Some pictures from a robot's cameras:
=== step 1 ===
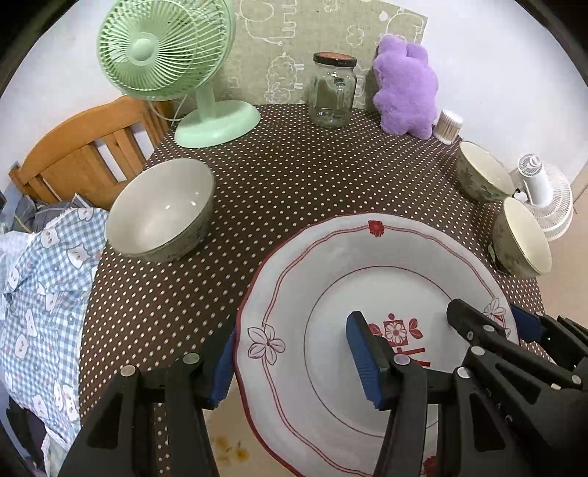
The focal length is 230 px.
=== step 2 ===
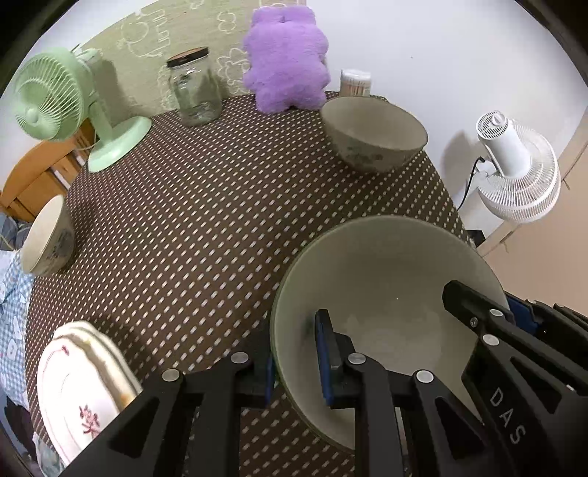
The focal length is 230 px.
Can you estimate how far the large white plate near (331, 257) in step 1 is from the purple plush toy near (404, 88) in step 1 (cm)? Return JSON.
{"value_cm": 38.5}

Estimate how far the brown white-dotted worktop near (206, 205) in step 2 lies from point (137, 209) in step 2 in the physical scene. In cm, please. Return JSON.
{"value_cm": 11.0}

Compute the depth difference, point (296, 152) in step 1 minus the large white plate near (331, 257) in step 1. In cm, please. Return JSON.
{"value_cm": 18.7}

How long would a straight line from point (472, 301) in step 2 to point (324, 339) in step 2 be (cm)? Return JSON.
{"value_cm": 7.8}

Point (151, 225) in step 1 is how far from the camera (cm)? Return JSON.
{"value_cm": 21.9}

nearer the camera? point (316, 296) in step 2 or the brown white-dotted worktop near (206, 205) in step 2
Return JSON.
{"value": "point (316, 296) in step 2"}

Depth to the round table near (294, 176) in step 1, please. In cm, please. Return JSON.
{"value_cm": 29.5}

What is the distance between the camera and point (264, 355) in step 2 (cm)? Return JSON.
{"value_cm": 8.1}

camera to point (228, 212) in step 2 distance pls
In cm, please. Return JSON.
{"value_cm": 23.3}

